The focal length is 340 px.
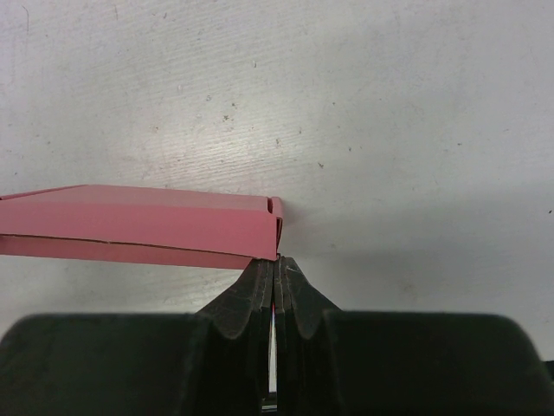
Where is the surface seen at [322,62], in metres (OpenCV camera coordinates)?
(0.030, -0.092, 0.218)

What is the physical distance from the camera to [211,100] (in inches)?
8.95

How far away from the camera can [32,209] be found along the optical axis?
0.474 feet

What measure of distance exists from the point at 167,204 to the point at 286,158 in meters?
0.09

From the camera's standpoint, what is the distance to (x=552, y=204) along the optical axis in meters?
0.20

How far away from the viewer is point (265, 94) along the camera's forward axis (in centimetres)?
22.3

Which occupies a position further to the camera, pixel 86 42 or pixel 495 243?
pixel 86 42

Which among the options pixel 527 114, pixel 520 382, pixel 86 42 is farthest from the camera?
pixel 86 42

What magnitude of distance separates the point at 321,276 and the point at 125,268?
0.449ft

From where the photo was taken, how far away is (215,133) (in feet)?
0.75

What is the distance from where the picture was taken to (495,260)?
0.688 ft

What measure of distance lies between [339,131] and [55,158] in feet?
0.66

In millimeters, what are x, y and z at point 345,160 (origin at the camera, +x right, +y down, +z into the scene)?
(45, -29, 218)

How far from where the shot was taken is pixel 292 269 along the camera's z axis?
0.12m

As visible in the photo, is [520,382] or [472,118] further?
[472,118]

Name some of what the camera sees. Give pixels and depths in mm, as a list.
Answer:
- paper box [138, 221]: 146 mm

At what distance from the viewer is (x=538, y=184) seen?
0.672ft

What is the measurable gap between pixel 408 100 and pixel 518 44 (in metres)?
0.07
